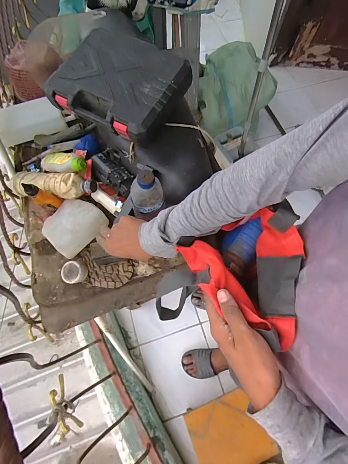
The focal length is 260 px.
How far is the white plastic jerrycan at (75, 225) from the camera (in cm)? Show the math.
Edge pixels: (52, 245), (94, 205)
True span ≈ 13.7 cm
Apparent span = √((94 - 52)² + (245 - 205)²) = 58 px
Depth = focal length × true span / apparent span = 260 × 13.7 / 58 = 61.4 cm
